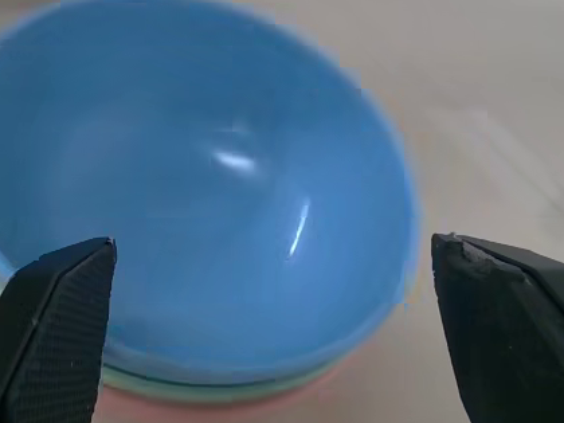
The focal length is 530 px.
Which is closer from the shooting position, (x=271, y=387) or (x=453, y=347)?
(x=453, y=347)

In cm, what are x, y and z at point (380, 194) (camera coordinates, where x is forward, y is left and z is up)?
(19.3, -3.4, 0.6)

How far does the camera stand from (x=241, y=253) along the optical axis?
0.678ft

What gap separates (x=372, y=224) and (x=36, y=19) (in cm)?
13.0

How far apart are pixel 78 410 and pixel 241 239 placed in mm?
135

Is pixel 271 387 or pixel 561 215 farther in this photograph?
pixel 561 215

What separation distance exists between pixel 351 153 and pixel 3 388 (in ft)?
0.54

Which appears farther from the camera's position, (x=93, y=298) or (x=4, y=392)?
(x=93, y=298)

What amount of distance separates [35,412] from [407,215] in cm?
13.9

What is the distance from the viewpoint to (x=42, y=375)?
63mm

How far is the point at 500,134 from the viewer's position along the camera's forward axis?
0.38 metres

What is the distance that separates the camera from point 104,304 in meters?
0.09

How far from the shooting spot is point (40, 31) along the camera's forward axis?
0.16 metres

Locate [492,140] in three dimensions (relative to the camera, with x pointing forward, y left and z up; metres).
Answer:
(0.374, -0.141, 0.049)

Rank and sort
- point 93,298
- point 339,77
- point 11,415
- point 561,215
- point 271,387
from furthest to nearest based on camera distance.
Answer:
point 561,215 > point 339,77 > point 271,387 > point 93,298 > point 11,415

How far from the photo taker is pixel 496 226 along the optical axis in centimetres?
31.2

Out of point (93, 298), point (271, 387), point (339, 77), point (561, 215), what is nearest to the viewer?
point (93, 298)

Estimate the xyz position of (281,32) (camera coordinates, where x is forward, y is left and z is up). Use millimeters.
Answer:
(205, 0, 70)

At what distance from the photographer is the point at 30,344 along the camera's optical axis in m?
0.06

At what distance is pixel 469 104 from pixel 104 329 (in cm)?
36.5

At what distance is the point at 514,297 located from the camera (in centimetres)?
7.6

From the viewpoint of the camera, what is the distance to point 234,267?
0.20 meters

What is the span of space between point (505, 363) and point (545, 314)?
0.01 meters
